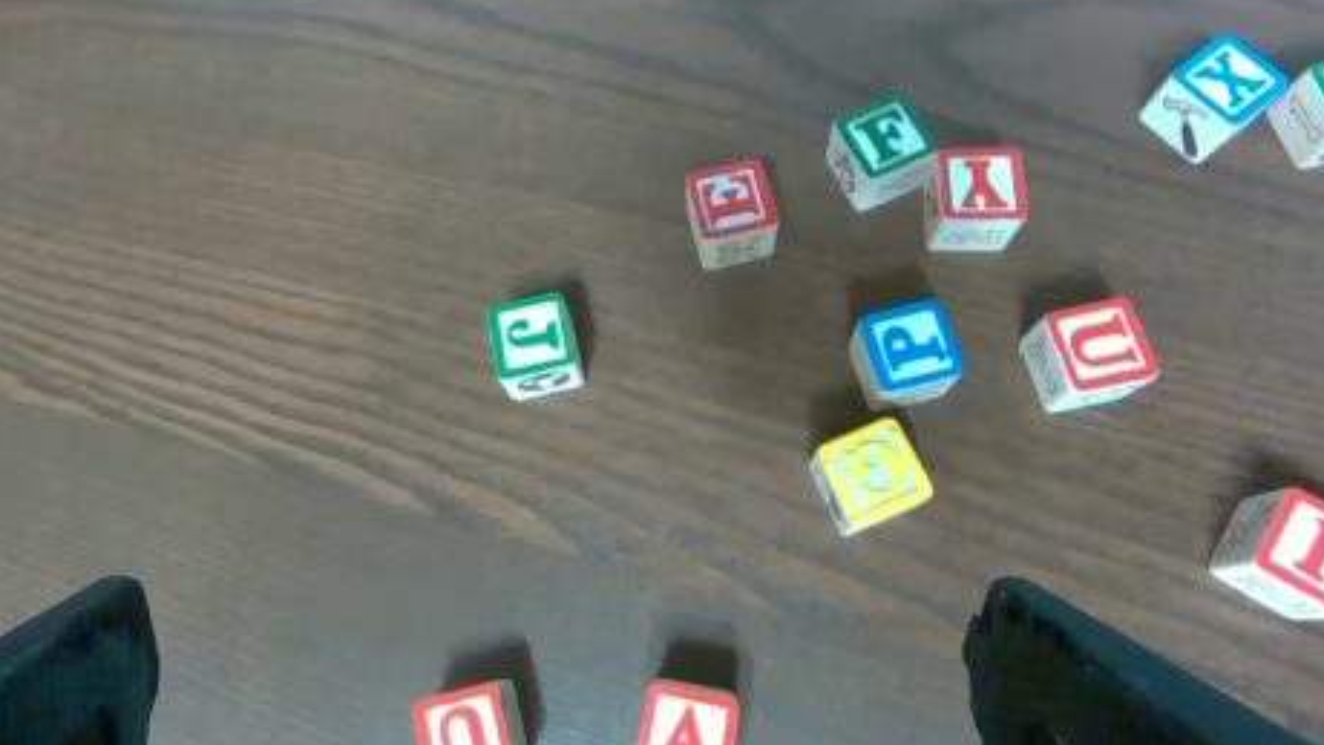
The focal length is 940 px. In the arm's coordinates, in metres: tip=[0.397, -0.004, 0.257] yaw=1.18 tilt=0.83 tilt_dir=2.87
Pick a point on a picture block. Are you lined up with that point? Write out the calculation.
Picture block: pixel (729, 188)
Going straight down, the gripper lands at: (640, 656)
Error right in the image ≈ 0.040 m
Error up in the image ≈ 0.171 m
Image right, in the arm's axes = (cos(yaw), sin(yaw)) = (cos(1.18), sin(1.18)) = (0.381, 0.925)
Image up, in the arm's axes = (-sin(yaw), cos(yaw)) = (-0.925, 0.381)
Move = error right * image right + error up * image up = 0.040 * (0.381, 0.925) + 0.171 * (-0.925, 0.381) = (-0.143, 0.102) m
Goal = tip + move = (0.397, -0.004) + (-0.143, 0.102) = (0.254, 0.098) m
Distance to move = sqrt((-0.143)^2 + 0.102^2) = 0.176 m
Lined up (within 0.02 m)? 0.176 >= 0.02, so no
